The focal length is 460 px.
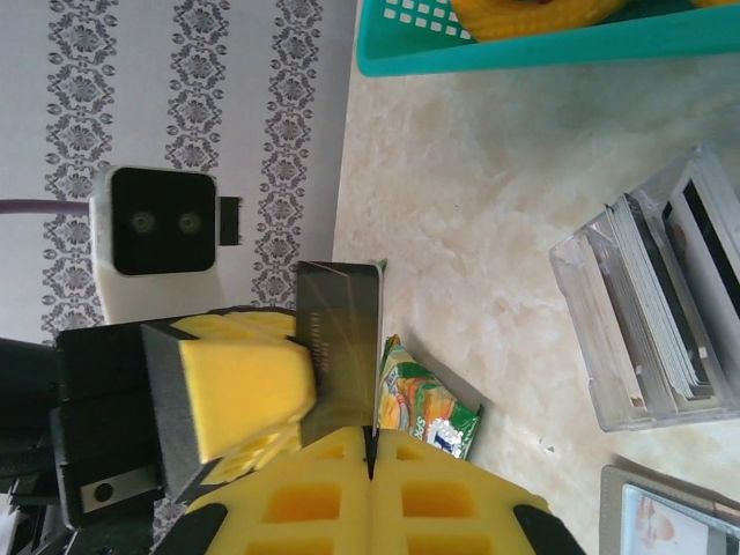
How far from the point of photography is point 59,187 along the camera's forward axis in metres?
0.58

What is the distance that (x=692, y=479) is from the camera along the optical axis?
23.4 cm

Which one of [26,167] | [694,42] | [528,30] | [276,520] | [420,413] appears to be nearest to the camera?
[276,520]

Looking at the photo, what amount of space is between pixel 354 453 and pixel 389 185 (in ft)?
1.58

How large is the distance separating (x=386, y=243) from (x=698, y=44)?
1.332ft

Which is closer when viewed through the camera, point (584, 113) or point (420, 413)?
point (584, 113)

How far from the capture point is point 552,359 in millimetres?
317

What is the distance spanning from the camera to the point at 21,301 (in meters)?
0.56

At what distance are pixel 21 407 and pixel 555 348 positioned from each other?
305 millimetres

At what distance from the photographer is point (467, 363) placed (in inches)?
15.70

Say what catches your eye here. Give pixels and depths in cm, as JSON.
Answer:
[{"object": "dark card", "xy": [341, 330], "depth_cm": 11.5}]

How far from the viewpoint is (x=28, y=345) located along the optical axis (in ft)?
0.71

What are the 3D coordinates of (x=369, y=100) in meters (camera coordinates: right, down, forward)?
(-0.001, -0.241, 0.598)

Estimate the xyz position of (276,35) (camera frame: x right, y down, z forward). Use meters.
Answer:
(-0.138, -0.365, 0.667)

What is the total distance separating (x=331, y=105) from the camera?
716 millimetres

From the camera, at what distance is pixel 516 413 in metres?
0.34

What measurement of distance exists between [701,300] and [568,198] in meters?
0.14

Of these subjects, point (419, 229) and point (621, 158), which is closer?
point (621, 158)
